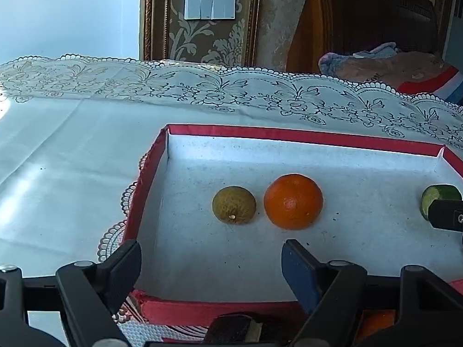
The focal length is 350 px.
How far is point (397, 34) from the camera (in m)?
1.60
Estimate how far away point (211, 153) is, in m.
0.33
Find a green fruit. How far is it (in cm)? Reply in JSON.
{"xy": [447, 188], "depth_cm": 25.8}
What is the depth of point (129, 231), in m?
0.20
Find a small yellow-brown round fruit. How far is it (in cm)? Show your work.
Position in the image: (234, 205)
Edges: (212, 205), (255, 205)
Size in the image = 255 - 212 = 43 px
Physical size ~ 3.1 cm
Depth = focal length * physical size / size in the image = 350 * 3.1 / 43 = 25.2 cm
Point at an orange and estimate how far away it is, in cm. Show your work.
Position in the image: (293, 199)
Edges: (272, 222), (314, 181)
Size in the image = sqrt((314 - 272)**2 + (222 - 181)**2) = 59 px
Physical size ~ 4.3 cm
Depth = focal length * physical size / size in the image = 350 * 4.3 / 59 = 25.5 cm
